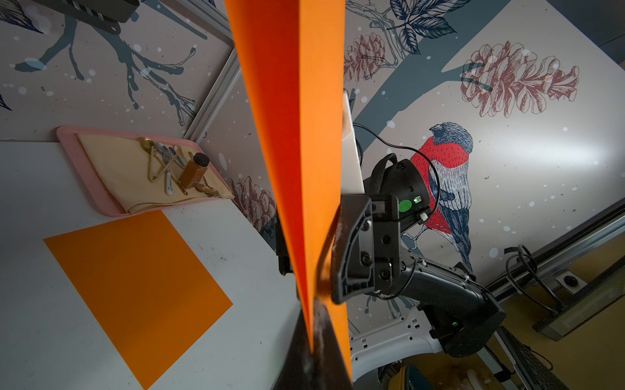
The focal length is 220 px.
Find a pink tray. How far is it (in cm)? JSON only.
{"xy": [107, 205], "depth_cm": 47.7}
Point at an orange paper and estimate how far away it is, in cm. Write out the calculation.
Position in the image: (155, 299)
Edge pixels: (104, 223), (188, 347)
Size in pixels = √((188 − 104)² + (347 − 223)²) = 150 px
True size ≈ 29.2 cm
Depth = focal length × true size / size in pixels = 220 × 29.2 / 150 = 42.8 cm
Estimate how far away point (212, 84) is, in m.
0.79
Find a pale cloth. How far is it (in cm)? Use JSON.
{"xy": [118, 156], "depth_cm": 57.2}
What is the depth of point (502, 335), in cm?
51.8
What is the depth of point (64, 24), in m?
0.42
